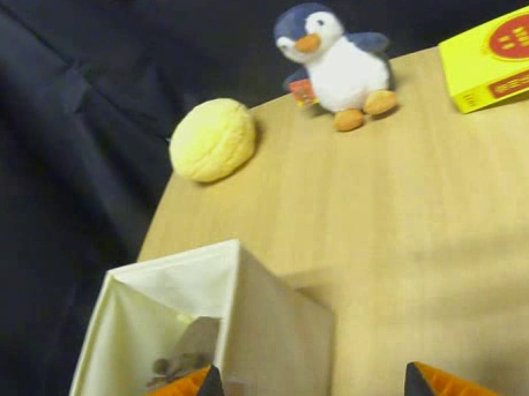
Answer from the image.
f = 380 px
If the image were rotated 180 degrees, which side of the yellow round plush located at 210,140 would the penguin toy located at 335,66 be on, right or left?
A) right
B) left
Answer: B)
From the camera's view, is the claim 'the yellow round plush located at 210,140 is not right of the penguin toy located at 335,66' mistaken?
A) yes
B) no
Answer: B)
